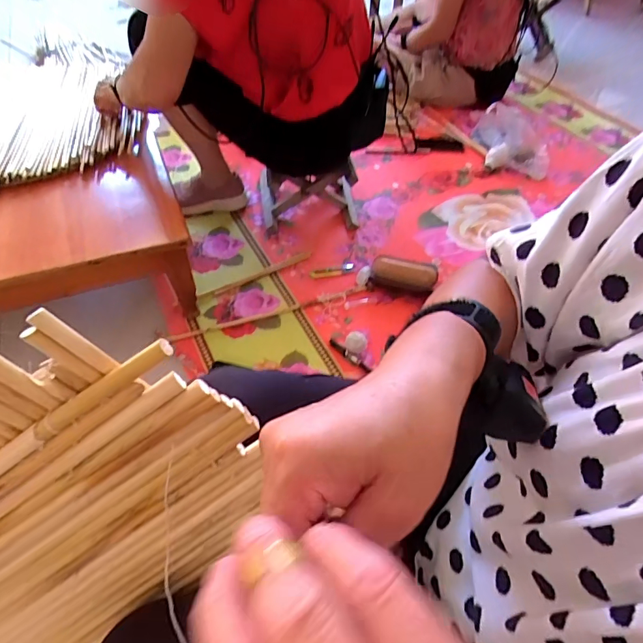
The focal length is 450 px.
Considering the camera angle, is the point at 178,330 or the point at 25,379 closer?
the point at 25,379

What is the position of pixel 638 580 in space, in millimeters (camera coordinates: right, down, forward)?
(142, 117, 201)

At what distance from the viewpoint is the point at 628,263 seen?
24.4cm

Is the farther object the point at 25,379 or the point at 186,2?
the point at 186,2

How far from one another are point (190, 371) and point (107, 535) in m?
0.660

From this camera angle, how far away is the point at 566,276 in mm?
282

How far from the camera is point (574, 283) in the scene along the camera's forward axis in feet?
0.918

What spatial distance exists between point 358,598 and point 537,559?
7.72 inches

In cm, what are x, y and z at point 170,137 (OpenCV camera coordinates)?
(-46.7, -57.0, 138.4)

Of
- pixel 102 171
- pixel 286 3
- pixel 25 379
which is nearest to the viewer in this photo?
pixel 25 379

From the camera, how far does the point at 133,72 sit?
80.9cm

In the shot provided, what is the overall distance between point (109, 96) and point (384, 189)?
0.740 m

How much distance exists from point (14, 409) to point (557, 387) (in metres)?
0.328

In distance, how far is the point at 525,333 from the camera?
12.85 inches

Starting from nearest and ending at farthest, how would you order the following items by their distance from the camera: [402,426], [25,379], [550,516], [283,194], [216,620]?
[216,620]
[402,426]
[25,379]
[550,516]
[283,194]

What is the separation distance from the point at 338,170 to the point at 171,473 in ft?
3.347

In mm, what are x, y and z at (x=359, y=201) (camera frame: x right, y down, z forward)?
(108, -342, 1272)

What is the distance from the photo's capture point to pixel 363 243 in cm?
117.8

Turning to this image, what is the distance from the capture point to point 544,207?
130.5 cm

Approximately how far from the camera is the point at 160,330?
3.170 feet

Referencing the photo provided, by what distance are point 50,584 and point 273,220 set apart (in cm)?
107.4

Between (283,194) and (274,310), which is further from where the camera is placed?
(283,194)

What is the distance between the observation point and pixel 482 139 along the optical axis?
57.41 inches
